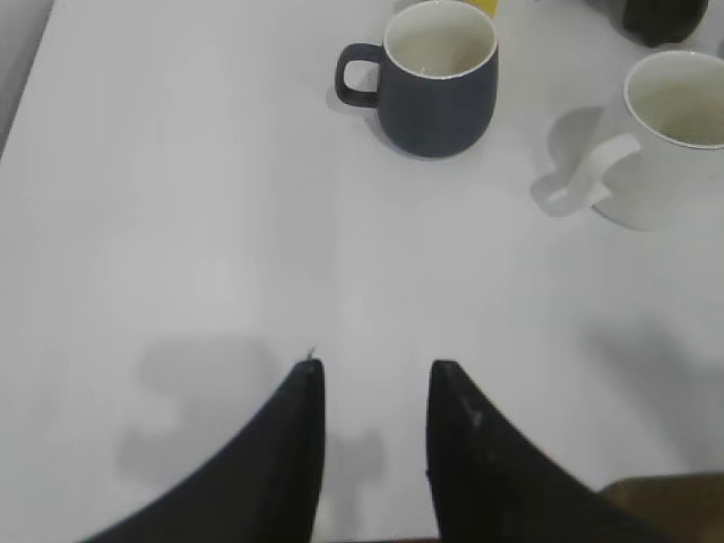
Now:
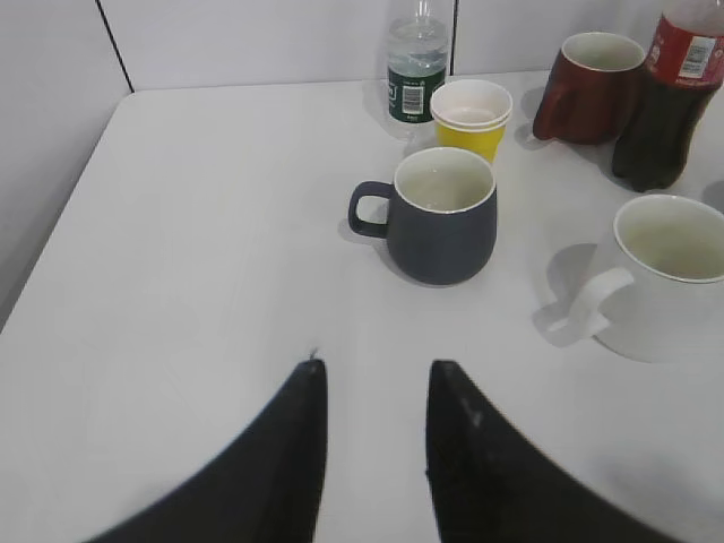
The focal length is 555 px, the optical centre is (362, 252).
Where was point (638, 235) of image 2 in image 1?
[648, 98]
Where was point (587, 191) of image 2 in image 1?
[595, 47]
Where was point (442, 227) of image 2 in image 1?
[438, 95]
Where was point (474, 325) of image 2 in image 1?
[470, 198]
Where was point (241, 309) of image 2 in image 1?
[228, 189]
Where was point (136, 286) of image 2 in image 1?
[115, 168]
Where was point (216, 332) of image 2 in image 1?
[204, 213]
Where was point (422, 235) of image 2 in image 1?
[416, 105]
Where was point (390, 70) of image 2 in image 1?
out of view
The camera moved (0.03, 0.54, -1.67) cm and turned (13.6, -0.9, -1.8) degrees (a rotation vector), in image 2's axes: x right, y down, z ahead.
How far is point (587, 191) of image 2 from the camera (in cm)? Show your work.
Same point in image 1: (595, 47)
Lens distortion: small
Without the rotation = (595, 47) rotated by (-13.6, 0.9, 1.8) degrees = (596, 193)
Parallax in x = 596 - 587 = 9 px, too small to triangulate
Estimated depth ≈ 52.6 cm
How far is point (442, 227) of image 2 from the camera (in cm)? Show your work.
Same point in image 1: (438, 95)
Lens distortion: small
Without the rotation = (438, 95) rotated by (-13.6, 0.9, 1.8) degrees = (447, 233)
Parallax in y = 233 - 227 = 6 px, too small to triangulate
Estimated depth ≈ 40.3 cm
